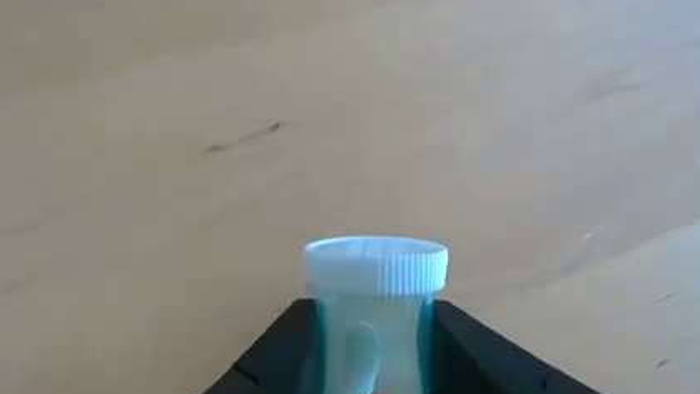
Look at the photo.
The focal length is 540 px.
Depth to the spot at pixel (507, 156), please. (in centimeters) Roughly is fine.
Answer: About 16 centimeters.
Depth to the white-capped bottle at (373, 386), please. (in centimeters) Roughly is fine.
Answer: About 10 centimeters.
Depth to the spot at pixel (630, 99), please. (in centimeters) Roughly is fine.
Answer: About 18 centimeters.
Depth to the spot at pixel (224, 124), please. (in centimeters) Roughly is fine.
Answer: About 14 centimeters.
